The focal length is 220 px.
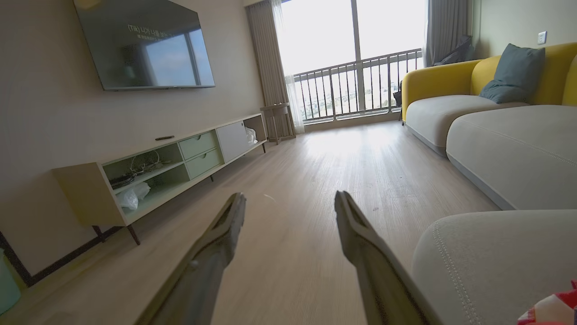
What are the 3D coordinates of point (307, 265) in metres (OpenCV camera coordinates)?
(0.075, 0.393, 0.848)

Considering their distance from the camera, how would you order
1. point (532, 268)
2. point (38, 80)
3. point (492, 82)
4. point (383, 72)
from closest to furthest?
1. point (532, 268)
2. point (38, 80)
3. point (492, 82)
4. point (383, 72)

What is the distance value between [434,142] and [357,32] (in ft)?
7.79

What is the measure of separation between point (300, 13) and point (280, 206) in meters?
3.17

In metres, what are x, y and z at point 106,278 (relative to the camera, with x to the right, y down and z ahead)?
(-0.832, 0.534, 0.993)

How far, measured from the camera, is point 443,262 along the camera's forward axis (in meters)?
0.36

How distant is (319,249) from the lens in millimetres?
916

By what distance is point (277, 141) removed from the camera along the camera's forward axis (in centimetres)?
323.5

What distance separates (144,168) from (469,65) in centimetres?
282.9

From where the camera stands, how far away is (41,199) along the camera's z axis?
1.06 m

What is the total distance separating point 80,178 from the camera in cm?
108.8

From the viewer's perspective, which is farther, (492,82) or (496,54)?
(496,54)

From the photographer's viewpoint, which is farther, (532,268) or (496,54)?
(496,54)

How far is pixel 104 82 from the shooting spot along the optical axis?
1.30 meters

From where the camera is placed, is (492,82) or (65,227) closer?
(65,227)

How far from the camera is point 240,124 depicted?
2.20m

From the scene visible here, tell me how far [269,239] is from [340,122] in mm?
2733

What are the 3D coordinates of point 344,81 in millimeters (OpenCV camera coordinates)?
(866, -1228, 3429)

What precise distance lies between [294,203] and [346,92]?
264.7cm

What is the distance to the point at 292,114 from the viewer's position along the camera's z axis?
11.041 feet

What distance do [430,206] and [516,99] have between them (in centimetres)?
89.8

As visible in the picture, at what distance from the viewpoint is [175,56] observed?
1.83 metres

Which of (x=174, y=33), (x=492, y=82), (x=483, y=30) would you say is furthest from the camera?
(x=483, y=30)
